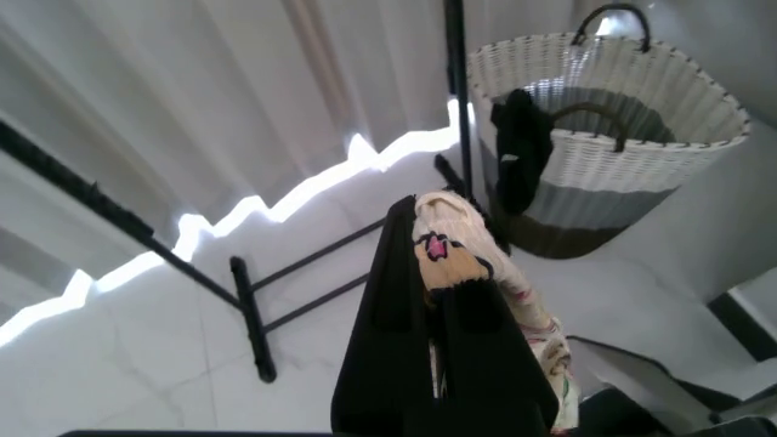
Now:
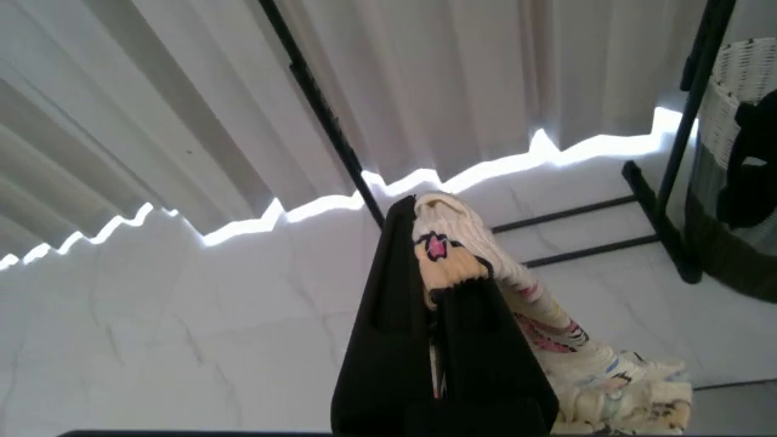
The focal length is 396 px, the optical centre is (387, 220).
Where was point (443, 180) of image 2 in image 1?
[270, 205]
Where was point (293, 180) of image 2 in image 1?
[90, 244]
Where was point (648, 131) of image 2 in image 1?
[448, 124]
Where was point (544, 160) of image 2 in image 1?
[364, 166]
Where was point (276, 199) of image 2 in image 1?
[77, 269]
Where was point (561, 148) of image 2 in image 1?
[378, 150]
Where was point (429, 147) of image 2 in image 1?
[242, 173]
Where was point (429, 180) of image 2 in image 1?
[257, 209]
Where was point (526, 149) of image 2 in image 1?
[345, 158]
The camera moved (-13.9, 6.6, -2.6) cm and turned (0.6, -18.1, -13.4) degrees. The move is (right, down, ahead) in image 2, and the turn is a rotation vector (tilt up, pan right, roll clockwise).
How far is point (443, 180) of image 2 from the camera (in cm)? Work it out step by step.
Same point in image 1: (270, 205)
Lens distortion: small
Corrected for the turn = (270, 205) rotated by (-0.6, 18.1, 13.4) degrees = (403, 198)
Parallax in x = 403 - 443 = -40 px
Pixels from centre = 403 - 387 = 16 px
Depth = (focal length × move right - pixels from centre × move ahead) / parallax = (396 × (-13.9) - 16 × (-2.6)) / (-40) = (-5504.4 - (-41.6)) / (-40) = -5462.8 / (-40) = 136.6 cm
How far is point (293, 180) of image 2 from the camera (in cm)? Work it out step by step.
Same point in image 1: (90, 244)
Lens distortion: small
Corrected for the turn = (90, 244) rotated by (-0.6, 18.1, 13.4) degrees = (253, 199)
Parallax in x = 253 - 293 = -40 px
Pixels from centre = 253 - 387 = -134 px
Depth = (focal length × move right - pixels from centre × move ahead) / parallax = (396 × (-13.9) - (-134) × (-2.6)) / (-40) = (-5504.4 - 348.4) / (-40) = -5852.8 / (-40) = 146.3 cm
